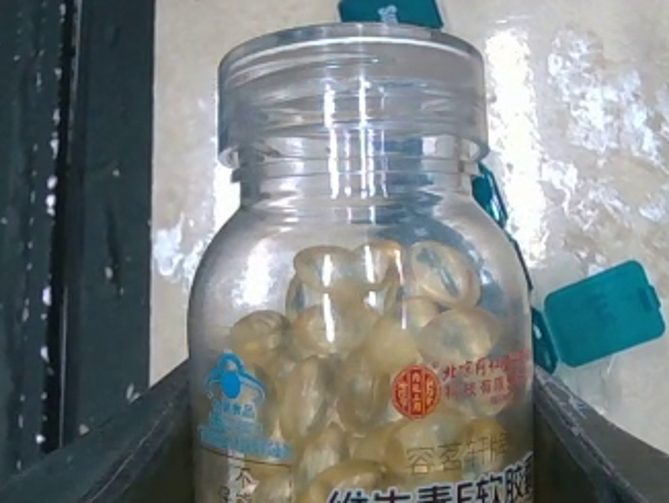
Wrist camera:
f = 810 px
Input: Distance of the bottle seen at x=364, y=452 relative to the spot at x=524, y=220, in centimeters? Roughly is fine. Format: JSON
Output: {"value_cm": 24}
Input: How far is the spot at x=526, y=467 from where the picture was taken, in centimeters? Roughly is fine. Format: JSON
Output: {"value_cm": 11}
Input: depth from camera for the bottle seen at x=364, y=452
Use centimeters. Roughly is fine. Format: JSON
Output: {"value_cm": 10}
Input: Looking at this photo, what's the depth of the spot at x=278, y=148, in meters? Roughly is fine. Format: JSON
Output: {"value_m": 0.11}
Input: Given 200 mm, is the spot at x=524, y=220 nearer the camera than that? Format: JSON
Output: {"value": false}
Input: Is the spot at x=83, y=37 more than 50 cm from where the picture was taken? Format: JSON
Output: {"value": false}
